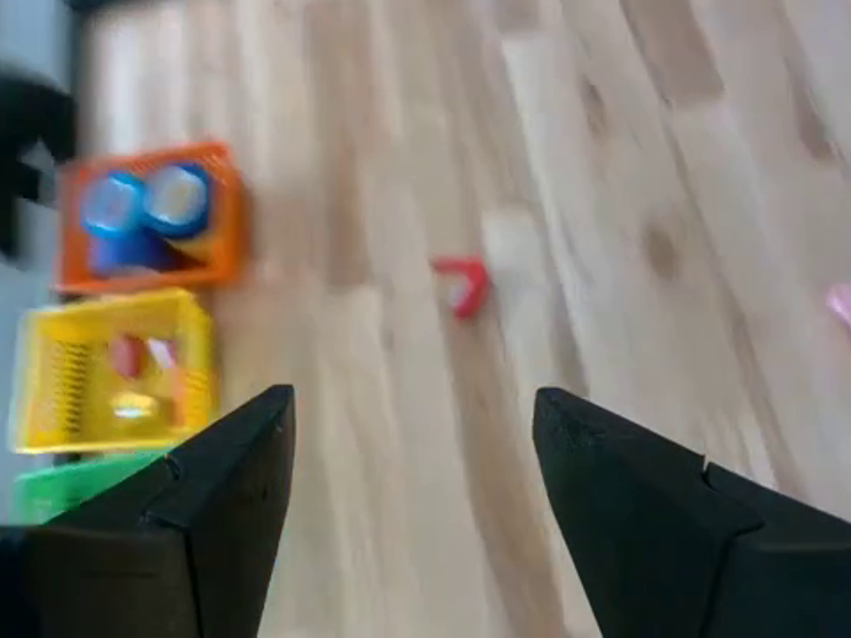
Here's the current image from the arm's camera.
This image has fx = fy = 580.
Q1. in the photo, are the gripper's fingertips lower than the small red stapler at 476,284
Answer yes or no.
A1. Yes

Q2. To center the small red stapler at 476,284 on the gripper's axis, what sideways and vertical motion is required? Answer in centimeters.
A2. 6.3 centimeters to the right; 5.4 centimeters down

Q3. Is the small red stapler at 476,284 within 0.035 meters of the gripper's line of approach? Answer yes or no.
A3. No

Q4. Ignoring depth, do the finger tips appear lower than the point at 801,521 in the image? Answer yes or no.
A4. No

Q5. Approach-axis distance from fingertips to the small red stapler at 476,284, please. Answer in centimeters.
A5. Approx. 28.4 centimeters

